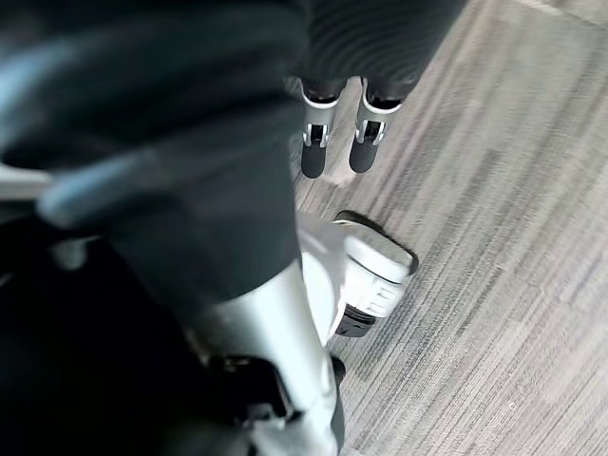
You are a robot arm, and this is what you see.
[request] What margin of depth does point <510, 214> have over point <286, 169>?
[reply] 41.6 cm
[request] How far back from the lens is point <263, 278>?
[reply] 6.8 cm
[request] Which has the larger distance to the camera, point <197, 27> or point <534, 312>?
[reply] Point <534, 312>
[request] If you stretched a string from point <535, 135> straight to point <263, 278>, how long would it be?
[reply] 58.4 cm
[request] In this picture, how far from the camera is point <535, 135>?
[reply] 46.0 cm
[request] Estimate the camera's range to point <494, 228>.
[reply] 48.6 cm
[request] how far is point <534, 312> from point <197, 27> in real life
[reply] 62.5 cm
